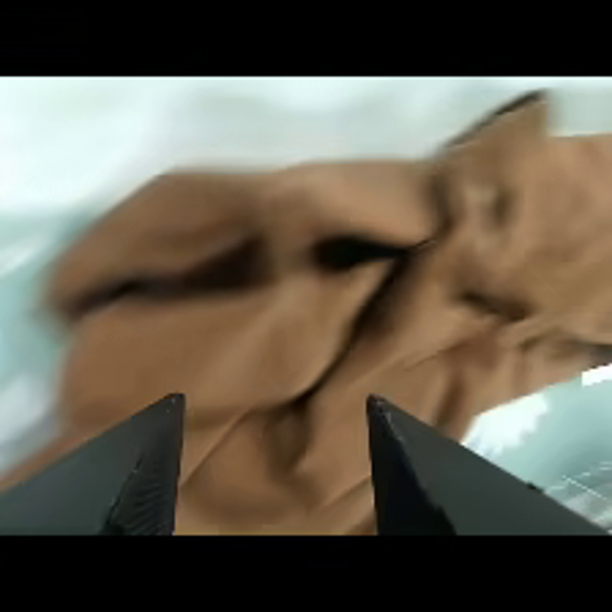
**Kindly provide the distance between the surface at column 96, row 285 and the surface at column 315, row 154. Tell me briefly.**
Straight line: 12.7 centimetres.

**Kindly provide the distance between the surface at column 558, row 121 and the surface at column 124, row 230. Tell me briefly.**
Straight line: 30.3 centimetres.

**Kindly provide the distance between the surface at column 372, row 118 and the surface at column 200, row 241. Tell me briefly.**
Straight line: 12.1 centimetres.

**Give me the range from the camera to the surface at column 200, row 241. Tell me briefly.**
29.4 centimetres from the camera.

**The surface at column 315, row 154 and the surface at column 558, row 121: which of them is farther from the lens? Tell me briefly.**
The surface at column 558, row 121 sits farther back.

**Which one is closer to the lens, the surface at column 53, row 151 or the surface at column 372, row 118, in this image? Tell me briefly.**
I'd say the surface at column 53, row 151.

